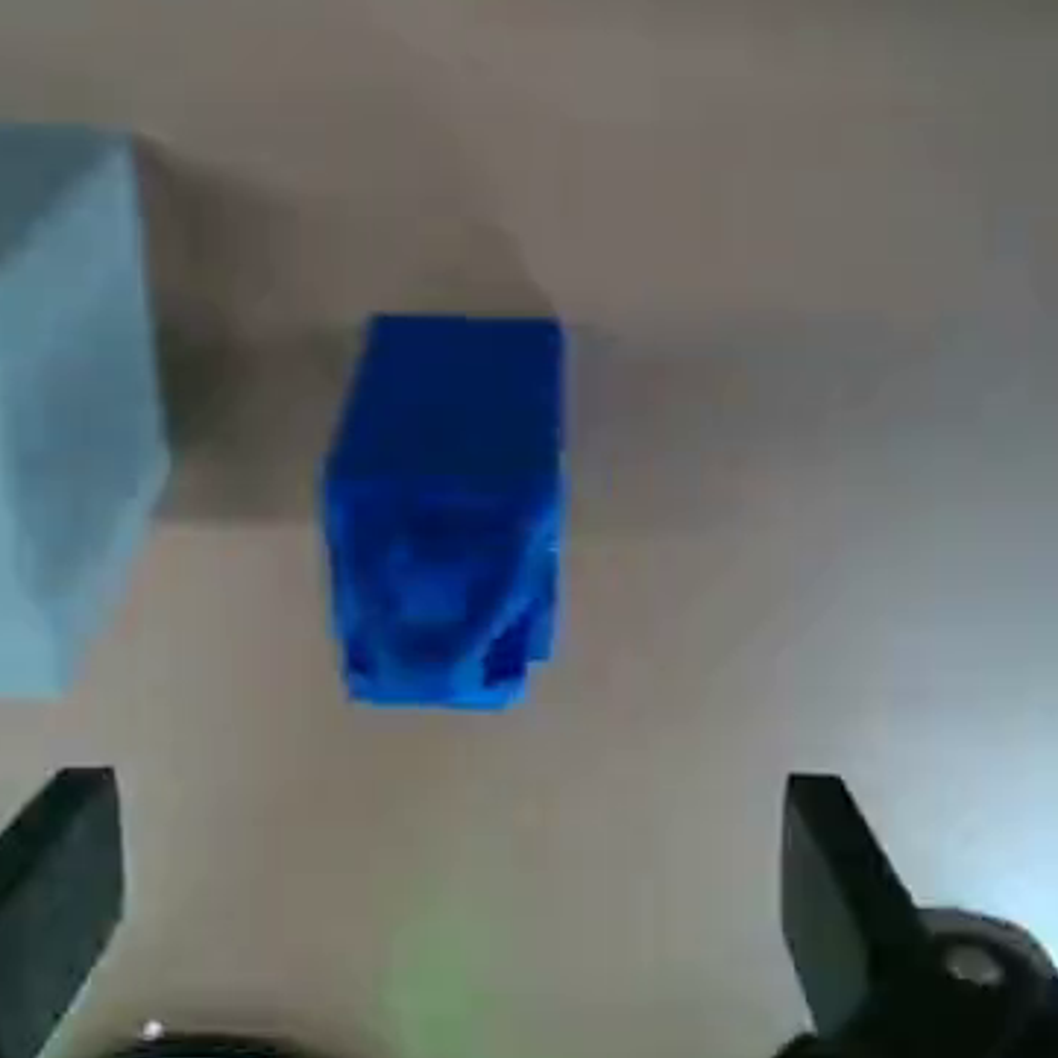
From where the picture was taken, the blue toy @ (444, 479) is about 21.0 cm away.
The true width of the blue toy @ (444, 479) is 4.4 cm.
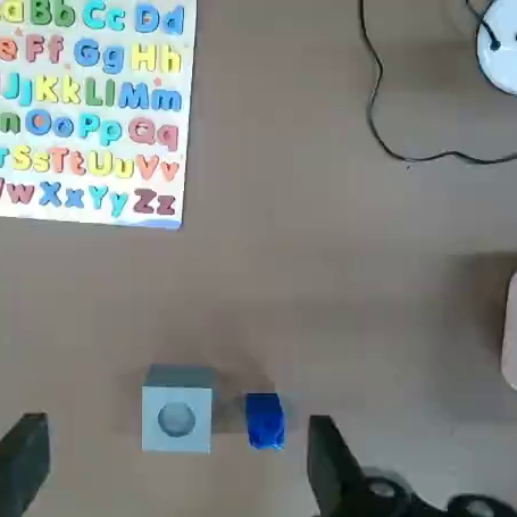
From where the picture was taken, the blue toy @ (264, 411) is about 59.6 cm away.
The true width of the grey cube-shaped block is 9.0 cm.
